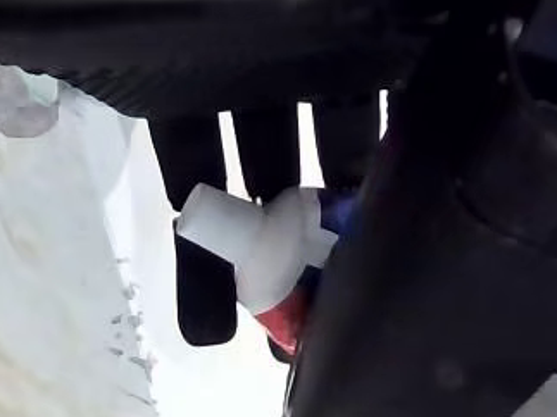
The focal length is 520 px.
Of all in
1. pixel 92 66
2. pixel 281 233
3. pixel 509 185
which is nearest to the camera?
pixel 509 185

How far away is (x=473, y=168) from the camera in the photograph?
0.047 m

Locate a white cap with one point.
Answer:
(247, 236)

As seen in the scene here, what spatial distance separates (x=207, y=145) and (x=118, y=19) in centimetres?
7.7

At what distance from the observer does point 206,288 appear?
0.443 feet

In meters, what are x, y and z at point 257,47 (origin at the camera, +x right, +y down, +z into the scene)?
(-0.002, -0.019, 0.063)

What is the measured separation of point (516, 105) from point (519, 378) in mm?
33

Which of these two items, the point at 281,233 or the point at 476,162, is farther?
the point at 281,233

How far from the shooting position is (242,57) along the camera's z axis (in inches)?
2.60

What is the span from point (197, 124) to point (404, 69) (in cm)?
6.6

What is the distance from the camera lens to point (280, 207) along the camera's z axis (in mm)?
107

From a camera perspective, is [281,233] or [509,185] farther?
[281,233]

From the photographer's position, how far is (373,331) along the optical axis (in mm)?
60

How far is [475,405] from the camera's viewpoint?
62 millimetres

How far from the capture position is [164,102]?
0.088 m

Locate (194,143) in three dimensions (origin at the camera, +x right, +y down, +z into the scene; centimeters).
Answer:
(-2.1, -1.6, 13.2)

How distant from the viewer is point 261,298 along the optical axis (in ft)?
0.329
